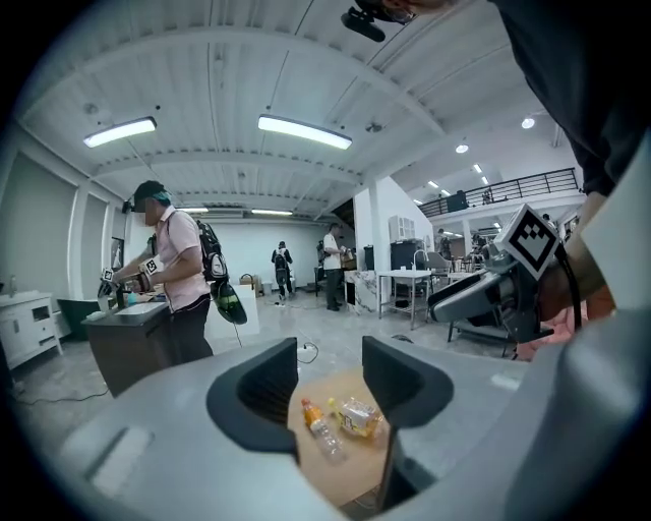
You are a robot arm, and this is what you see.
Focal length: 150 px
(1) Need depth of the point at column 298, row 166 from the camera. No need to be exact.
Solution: The point at column 298, row 166 sits about 248 centimetres away.
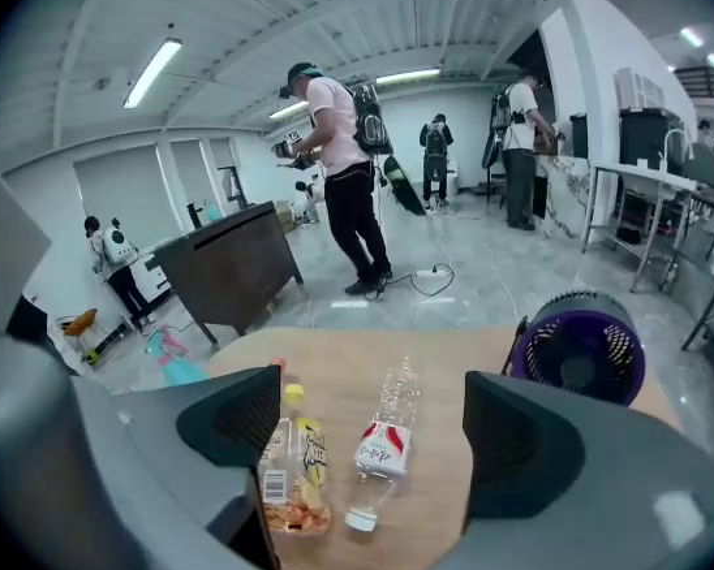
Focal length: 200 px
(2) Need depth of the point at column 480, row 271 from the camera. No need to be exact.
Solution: The point at column 480, row 271 sits about 127 centimetres away.
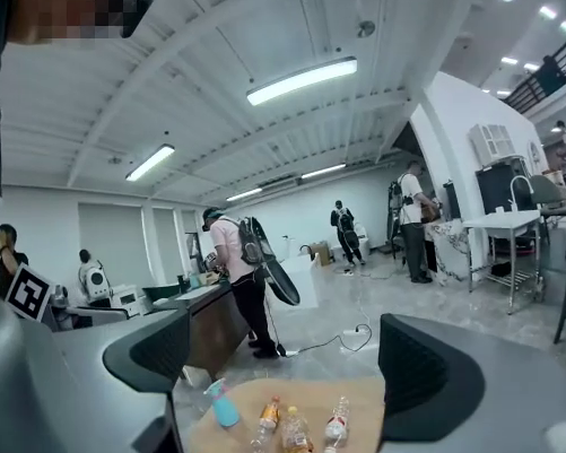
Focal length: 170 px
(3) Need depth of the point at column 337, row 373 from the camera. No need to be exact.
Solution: The point at column 337, row 373 sits about 99 centimetres away.
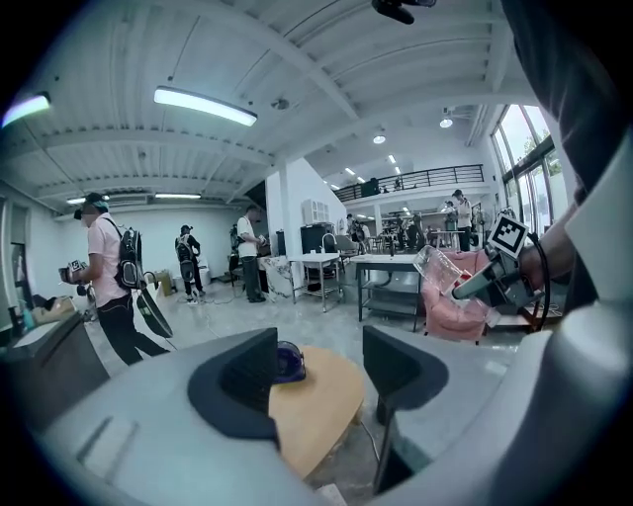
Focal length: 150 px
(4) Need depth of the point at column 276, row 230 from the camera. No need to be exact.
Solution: The point at column 276, row 230 sits about 346 centimetres away.
